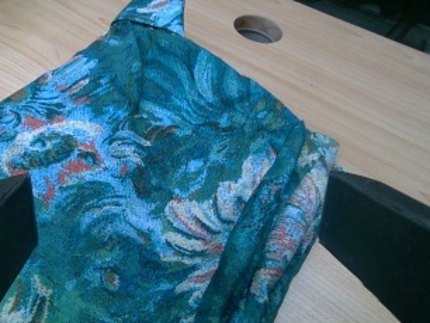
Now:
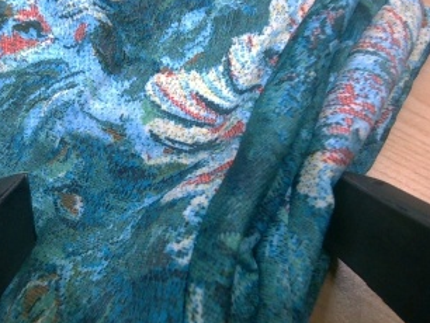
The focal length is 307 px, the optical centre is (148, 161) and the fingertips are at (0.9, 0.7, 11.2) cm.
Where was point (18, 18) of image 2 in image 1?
[81, 149]
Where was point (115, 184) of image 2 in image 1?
[142, 270]
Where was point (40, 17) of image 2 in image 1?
[95, 151]
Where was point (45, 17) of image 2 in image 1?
[100, 152]
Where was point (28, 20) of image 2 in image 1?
[87, 151]
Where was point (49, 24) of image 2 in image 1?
[102, 157]
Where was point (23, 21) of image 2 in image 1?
[83, 151]
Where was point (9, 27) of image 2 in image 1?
[74, 155]
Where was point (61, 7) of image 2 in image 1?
[112, 150]
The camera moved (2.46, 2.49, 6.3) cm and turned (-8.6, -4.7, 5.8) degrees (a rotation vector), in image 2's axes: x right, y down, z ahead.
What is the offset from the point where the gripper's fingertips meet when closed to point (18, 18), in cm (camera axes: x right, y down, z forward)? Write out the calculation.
Match in image 1: (81, 149)
Lens distortion: small
Corrected for the turn = (81, 149) rotated by (8.6, 4.7, -5.8) degrees = (103, 108)
Shift in y = 108 − 18 = 90 px
Pixels from centre = 108 − 161 = -53 px
Depth = (focal length × move down − pixels from centre × move ahead) ÷ shift = (307 × 2.49 − (-53) × 6.3) ÷ 90 = (764.43 − (-333.9)) ÷ 90 = 1098.33 ÷ 90 = 12.2 cm
Right of the camera = (x − centre x) × depth ÷ focal length = (18 − 148) × 12.2 ÷ 307 = -5.2 cm
Down from the camera = (y − centre y) × depth ÷ focal length = (18 − 161) × 12.2 ÷ 307 = -5.7 cm
Offset = (right, down, depth) − fingertips = (-5.2, -5.7, 12.2) − (0.9, 0.7, 11.2) = (-6.1, -6.4, 1.0) cm
Between the fingers? no
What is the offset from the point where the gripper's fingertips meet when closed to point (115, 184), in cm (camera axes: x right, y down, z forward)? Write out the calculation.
Match in image 1: (142, 270)
Lens distortion: small
Corrected for the turn = (142, 270) rotated by (8.6, 4.7, -5.8) degrees = (175, 219)
Shift in x = 175 − 115 = 60 px
Pixels from centre = 175 − 148 = 27 px
Depth = (focal length × move right − pixels from centre × move ahead) ÷ shift = (307 × 2.46 − 27 × 6.3) ÷ 60 = (755.22 − 170.1) ÷ 60 = 585.12 ÷ 60 = 9.8 cm
Right of the camera = (x − centre x) × depth ÷ focal length = (115 − 148) × 9.8 ÷ 307 = -1.1 cm
Down from the camera = (y − centre y) × depth ÷ focal length = (184 − 161) × 9.8 ÷ 307 = 0.7 cm
Offset = (right, down, depth) − fingertips = (-1.1, 0.7, 9.8) − (0.9, 0.7, 11.2) = (-2.0, 0.0, -1.4) cm
Between the fingers? yes
